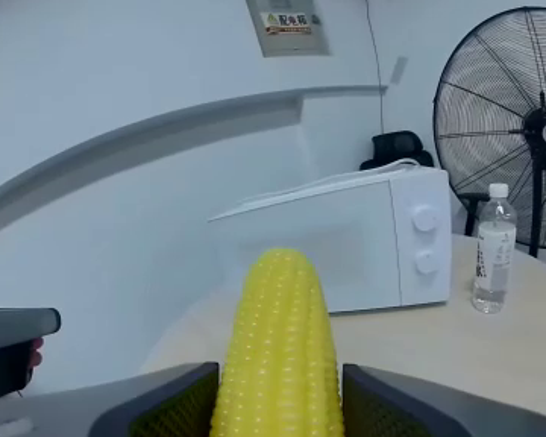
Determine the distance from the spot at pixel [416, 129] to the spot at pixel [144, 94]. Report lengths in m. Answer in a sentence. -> Measured in 3D, the distance from the spot at pixel [416, 129] to the spot at pixel [144, 94] is 1.560m.
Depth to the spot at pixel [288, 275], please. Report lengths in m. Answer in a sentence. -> The estimated depth of the spot at pixel [288, 275] from the camera is 0.099m.
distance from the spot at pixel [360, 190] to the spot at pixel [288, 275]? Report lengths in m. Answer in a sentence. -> The segment joining the spot at pixel [360, 190] and the spot at pixel [288, 275] has a length of 0.304m.
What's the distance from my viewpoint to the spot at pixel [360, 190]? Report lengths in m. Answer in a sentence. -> The spot at pixel [360, 190] lies at roughly 0.362m from the camera.
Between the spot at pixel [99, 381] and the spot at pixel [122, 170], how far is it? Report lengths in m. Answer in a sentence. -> The spot at pixel [99, 381] lies at a distance from the spot at pixel [122, 170] of about 1.295m.
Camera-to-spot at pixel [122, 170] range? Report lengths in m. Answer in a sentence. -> From the viewpoint of this photo, the spot at pixel [122, 170] is 1.077m away.
